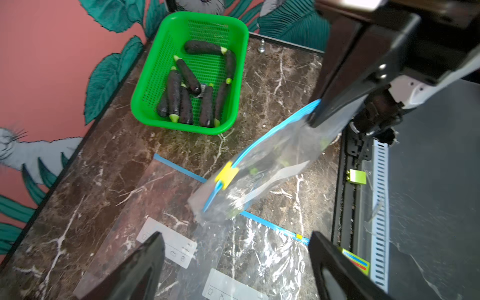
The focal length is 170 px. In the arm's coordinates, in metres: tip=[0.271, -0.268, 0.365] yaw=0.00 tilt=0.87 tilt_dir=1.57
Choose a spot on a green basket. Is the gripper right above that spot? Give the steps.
Green basket: pixel (187, 127)
Where the gripper would land: (236, 225)
Offset right in the image ≈ -0.113 m
Offset up in the image ≈ 0.199 m
Image right, in the arm's axes = (cos(yaw), sin(yaw)) = (cos(0.00), sin(0.00)) = (1.000, 0.000)
Image up, in the arm's axes = (-sin(yaw), cos(yaw)) = (0.000, 1.000)
Move = offset right × image right + offset up × image up = -0.113 × (1.000, 0.000) + 0.199 × (0.000, 1.000) = (-0.113, 0.199) m
Goal = tip + move = (0.271, -0.268) + (-0.113, 0.199) = (0.158, -0.069) m
Length of the move = √((-0.113)² + 0.199²) = 0.229 m
Lined up (within 0.02 m)? 0.229 ≥ 0.02, so no
